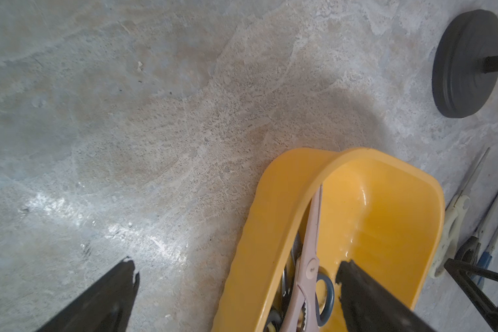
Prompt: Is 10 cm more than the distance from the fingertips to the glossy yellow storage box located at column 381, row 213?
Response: no

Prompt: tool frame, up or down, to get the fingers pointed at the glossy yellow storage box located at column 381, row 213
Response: down

